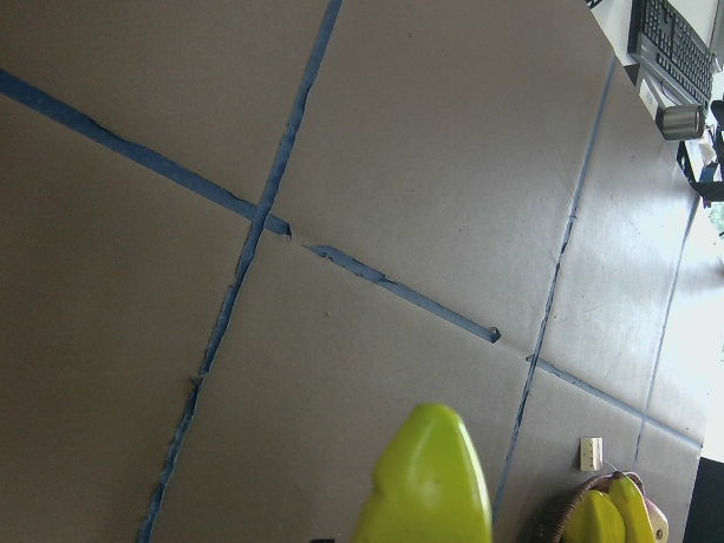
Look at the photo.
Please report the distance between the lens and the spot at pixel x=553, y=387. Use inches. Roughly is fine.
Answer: The camera is 26 inches from the spot at pixel x=553, y=387.
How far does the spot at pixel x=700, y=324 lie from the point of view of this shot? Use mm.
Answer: Around 1057 millimetres.
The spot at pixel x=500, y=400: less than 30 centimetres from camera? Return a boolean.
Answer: false
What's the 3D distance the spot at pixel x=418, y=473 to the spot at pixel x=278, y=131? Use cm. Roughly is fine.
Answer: My estimate is 26 centimetres.
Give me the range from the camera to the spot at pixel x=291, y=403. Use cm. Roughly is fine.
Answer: 38 centimetres.
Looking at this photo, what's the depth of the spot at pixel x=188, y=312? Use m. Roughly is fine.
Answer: 0.32 metres.
